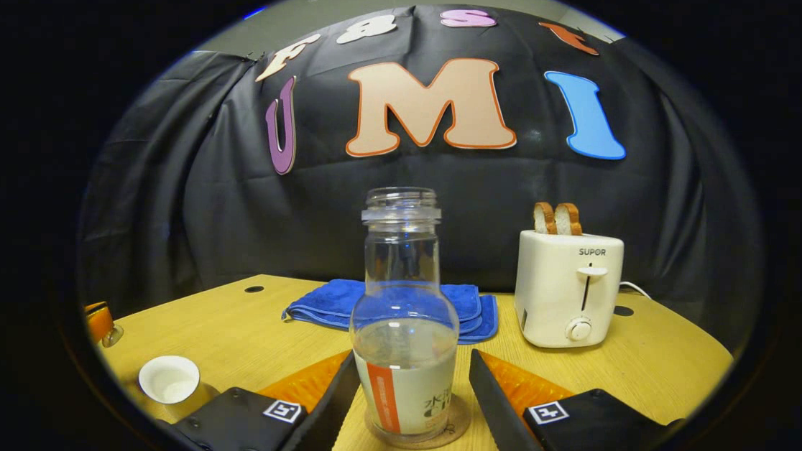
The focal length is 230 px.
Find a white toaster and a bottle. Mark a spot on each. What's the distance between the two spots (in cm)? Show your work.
White toaster: at (568, 267), depth ≈ 22.3 cm
Bottle: at (402, 317), depth ≈ 10.1 cm
Offset across the image ≈ 17.9 cm
Depth offset = 22.3 − 10.1 = 12.2 cm
Distance = √(offset across the image² + depth offset²) = √(17.9² + 12.2²) = 21.7 cm
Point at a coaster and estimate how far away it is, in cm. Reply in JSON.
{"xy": [460, 414], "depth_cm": 16.0}
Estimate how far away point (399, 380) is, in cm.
9.8
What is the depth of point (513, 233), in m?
0.446
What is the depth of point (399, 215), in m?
0.099
